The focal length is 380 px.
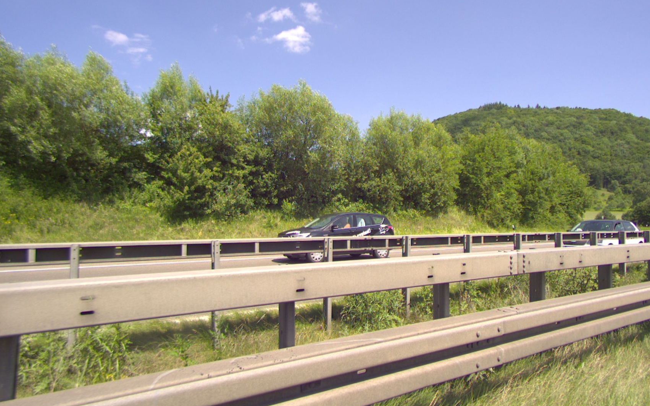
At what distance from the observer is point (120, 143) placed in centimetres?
2215

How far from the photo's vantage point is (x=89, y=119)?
19852 mm

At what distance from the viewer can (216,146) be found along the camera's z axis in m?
25.6

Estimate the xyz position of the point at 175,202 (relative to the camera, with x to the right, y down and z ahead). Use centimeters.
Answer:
(-904, -3, 2255)

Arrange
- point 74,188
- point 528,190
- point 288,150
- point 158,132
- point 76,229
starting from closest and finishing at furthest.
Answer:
1. point 76,229
2. point 74,188
3. point 158,132
4. point 288,150
5. point 528,190

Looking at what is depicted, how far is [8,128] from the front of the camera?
2253cm

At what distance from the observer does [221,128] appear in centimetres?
2560

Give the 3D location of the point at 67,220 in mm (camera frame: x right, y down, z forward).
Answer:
(-13568, 894, 19624)

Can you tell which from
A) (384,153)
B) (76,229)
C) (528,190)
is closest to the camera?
(76,229)

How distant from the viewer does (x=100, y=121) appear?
23.7 meters

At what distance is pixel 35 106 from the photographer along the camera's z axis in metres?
19.4

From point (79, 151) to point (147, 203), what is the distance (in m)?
5.09

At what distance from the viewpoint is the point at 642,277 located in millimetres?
4654

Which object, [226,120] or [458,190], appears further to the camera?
[458,190]

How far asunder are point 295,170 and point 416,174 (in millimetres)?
11499

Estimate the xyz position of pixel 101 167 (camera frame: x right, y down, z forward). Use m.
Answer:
(-14.01, -2.15, 23.40)

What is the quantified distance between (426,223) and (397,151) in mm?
6626

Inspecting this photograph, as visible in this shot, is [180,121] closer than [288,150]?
Yes

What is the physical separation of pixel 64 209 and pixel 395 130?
961 inches

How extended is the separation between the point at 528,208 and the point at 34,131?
143ft

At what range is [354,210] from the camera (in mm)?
30435

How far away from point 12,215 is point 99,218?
145 inches
